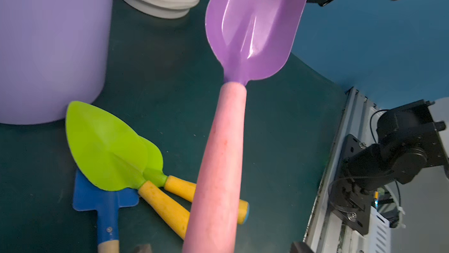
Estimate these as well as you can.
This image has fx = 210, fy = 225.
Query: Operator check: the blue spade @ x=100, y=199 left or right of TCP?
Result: Left
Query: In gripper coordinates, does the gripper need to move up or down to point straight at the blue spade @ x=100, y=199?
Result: Down
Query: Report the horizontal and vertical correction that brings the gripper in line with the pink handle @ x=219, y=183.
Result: 0.1 centimetres left; 2.3 centimetres up
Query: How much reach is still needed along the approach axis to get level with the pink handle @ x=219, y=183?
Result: 1.0 centimetres
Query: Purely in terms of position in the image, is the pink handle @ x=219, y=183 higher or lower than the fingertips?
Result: Higher
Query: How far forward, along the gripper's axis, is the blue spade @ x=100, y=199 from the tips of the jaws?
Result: 9.3 centimetres
